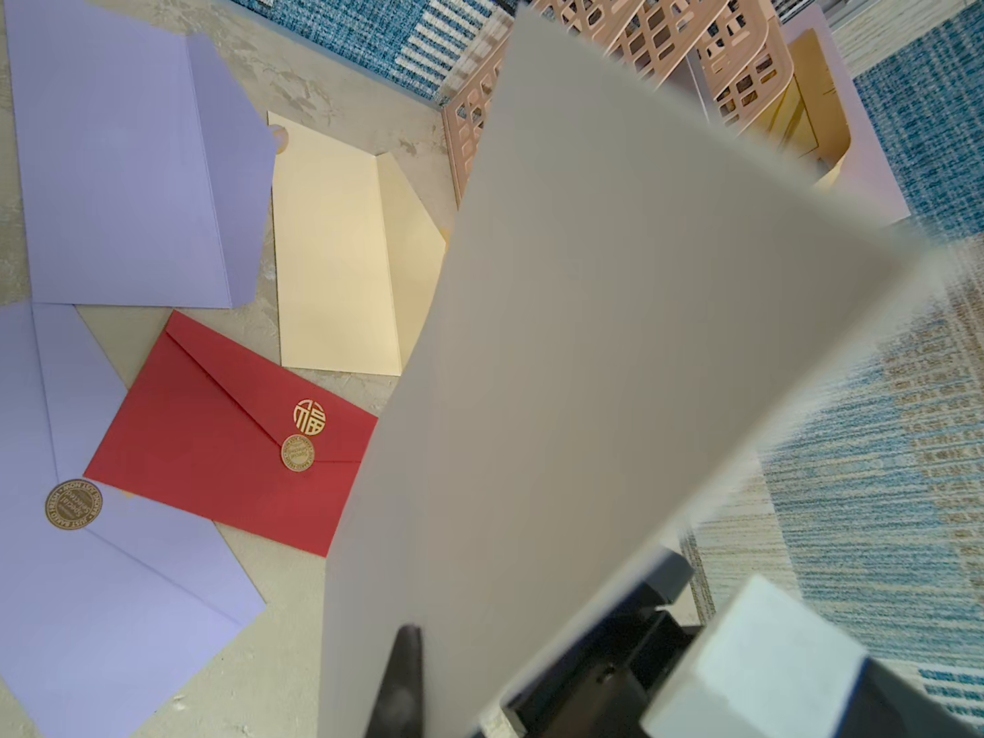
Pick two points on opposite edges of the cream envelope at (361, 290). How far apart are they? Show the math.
Real size ≈ 21.3 cm
Edge pixels: (355, 148), (366, 372)
Apparent size = √((366 - 355)² + (372 - 148)²) = 224 px
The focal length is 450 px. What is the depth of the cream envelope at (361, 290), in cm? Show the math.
Depth = focal length · real size / apparent size = 450 · 21.3 / 224 = 42.8 cm
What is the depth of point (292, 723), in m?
0.279
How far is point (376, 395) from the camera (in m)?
0.381
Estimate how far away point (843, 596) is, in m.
0.538
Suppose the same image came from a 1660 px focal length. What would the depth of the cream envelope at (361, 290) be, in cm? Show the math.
Depth = focal length · real size / apparent size = 1660 · 21.3 / 224 = 157.8 cm
